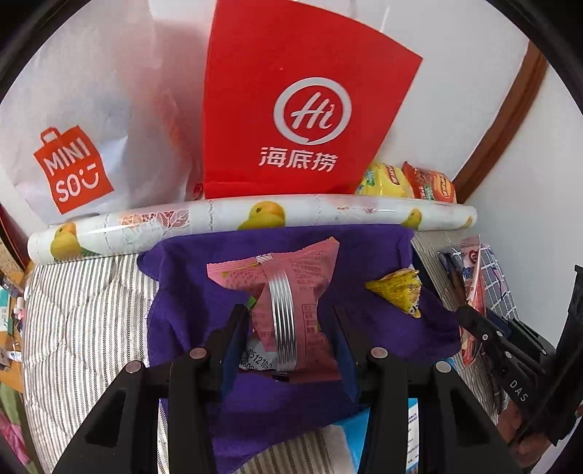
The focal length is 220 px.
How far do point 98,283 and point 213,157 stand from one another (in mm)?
205

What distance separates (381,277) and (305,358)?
0.23 meters

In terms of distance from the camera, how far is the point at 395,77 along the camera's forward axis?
169 mm

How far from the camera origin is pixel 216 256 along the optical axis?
0.781 ft

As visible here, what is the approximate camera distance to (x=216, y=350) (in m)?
0.08

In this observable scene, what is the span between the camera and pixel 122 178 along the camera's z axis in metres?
0.17

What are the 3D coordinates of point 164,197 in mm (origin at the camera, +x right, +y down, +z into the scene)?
(-147, -67, 233)

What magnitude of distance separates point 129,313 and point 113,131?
0.602ft

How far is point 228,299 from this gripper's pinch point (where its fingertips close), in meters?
0.11

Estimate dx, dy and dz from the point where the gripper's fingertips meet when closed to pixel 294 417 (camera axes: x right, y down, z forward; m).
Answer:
(0.007, 0.113, 0.032)

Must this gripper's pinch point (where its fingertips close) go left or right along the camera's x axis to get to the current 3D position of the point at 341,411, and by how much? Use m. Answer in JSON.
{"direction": "right", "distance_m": 0.048}

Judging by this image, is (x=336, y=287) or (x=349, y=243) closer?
(x=336, y=287)

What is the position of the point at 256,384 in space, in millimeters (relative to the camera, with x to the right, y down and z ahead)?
(-29, 123, 182)

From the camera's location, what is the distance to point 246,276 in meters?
0.12

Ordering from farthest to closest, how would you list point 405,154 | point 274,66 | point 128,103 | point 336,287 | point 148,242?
1. point 405,154
2. point 336,287
3. point 148,242
4. point 274,66
5. point 128,103

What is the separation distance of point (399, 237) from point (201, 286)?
0.28m

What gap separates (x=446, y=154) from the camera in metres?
0.44

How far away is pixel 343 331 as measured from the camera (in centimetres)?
8.7

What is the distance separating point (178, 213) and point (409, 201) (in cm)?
33.3

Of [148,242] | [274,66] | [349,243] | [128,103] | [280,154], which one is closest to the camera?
[128,103]

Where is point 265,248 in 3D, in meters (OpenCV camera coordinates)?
(-0.024, -0.006, 0.255)

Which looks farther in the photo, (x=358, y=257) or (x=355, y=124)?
(x=358, y=257)

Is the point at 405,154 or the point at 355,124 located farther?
the point at 405,154

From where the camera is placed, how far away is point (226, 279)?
0.384 ft

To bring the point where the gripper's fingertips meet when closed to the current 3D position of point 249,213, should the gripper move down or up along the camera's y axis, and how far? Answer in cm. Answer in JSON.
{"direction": "up", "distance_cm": 7.7}

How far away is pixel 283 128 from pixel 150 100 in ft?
0.47

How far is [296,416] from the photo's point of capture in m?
0.16
